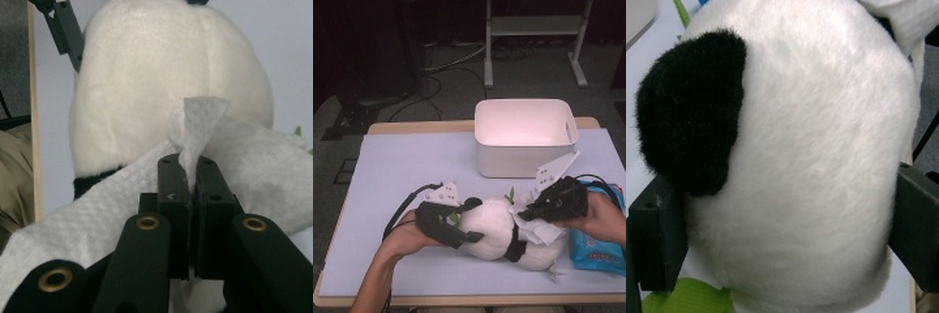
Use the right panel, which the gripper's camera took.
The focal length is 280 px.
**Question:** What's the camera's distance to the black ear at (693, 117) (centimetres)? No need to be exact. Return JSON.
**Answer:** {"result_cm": 6}

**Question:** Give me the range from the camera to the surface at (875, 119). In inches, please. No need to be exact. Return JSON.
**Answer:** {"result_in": 3}

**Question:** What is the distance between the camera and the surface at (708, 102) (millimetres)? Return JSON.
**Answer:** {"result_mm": 62}

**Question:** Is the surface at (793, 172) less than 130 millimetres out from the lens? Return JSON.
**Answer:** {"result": true}

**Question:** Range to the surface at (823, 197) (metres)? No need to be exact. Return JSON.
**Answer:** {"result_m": 0.07}

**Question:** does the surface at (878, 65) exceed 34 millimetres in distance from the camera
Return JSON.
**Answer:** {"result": true}

